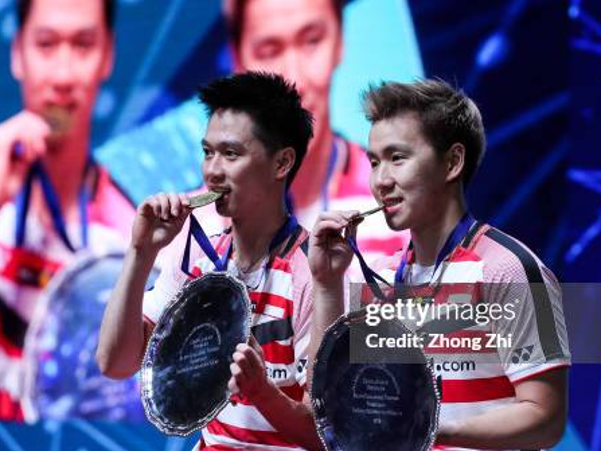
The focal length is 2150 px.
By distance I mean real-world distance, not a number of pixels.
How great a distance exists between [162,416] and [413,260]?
2.28 feet

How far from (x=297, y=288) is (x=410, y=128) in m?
0.60

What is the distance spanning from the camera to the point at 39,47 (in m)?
9.10

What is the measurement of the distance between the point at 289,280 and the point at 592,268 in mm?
2088

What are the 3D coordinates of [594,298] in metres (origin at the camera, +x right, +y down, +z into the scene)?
(0.97, 0.24, 7.08)

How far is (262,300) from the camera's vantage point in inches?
208

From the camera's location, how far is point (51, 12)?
29.8 ft

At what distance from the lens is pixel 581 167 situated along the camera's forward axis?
7199 millimetres

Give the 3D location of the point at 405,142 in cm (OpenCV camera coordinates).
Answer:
(24, -19, 487)

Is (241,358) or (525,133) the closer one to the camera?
(241,358)

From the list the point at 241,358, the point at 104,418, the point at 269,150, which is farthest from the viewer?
the point at 104,418

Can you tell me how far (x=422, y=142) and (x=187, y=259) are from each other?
950 millimetres

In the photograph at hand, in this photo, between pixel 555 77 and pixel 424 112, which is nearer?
pixel 424 112

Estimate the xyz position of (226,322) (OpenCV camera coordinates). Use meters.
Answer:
(-0.17, 0.22, 4.92)

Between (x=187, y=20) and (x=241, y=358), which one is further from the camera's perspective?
(x=187, y=20)

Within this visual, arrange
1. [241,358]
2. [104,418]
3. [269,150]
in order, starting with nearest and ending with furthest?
[241,358] < [269,150] < [104,418]

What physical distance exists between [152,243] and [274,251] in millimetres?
357

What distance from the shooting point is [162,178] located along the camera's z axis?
857cm

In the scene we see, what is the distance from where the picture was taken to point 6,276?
8.91 meters

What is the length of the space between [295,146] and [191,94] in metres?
3.06

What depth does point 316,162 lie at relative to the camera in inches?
315

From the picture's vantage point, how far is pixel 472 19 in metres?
7.60

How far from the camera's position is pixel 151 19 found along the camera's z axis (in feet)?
29.0
